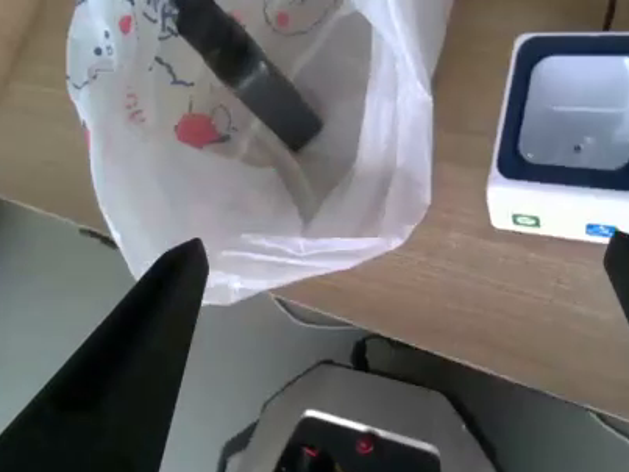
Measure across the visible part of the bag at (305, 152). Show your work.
True size ≈ 22.0 cm
Edge pixels: (89, 152), (431, 152)
Apparent size = 431 - 89 = 342 px
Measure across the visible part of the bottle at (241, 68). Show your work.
True size ≈ 3.5 cm
Edge pixels: (224, 84), (262, 52)
Apparent size = sqrt((262 - 224)^2 + (84 - 52)^2) = 50 px
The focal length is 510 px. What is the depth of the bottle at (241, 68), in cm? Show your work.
Distance from the camera = focal length * true size / apparent size = 510 * 3.5 / 50 = 35.7 cm
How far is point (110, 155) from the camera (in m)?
0.33
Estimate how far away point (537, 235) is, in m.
0.35
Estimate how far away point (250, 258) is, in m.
0.33
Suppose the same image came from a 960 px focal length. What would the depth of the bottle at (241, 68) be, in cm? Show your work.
Distance from the camera = focal length * true size / apparent size = 960 * 3.5 / 50 = 67.2 cm
